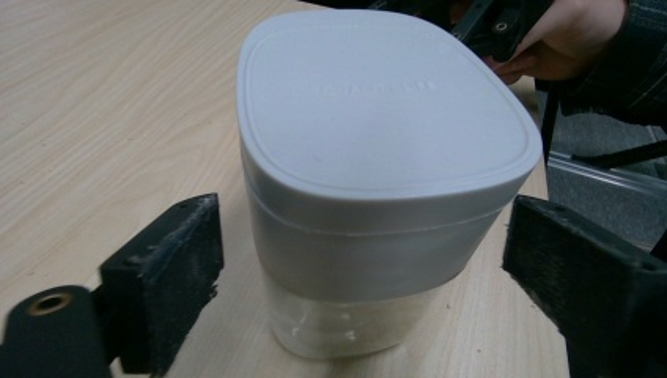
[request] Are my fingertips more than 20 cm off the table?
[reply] No.
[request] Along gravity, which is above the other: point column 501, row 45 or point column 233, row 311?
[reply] Point column 501, row 45.
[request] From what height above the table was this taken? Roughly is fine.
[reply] About 16 cm.
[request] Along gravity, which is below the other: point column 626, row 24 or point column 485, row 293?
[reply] Point column 485, row 293.
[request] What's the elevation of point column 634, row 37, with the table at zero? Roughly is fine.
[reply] About 8 cm.
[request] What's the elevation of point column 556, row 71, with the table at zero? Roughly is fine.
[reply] About 4 cm.
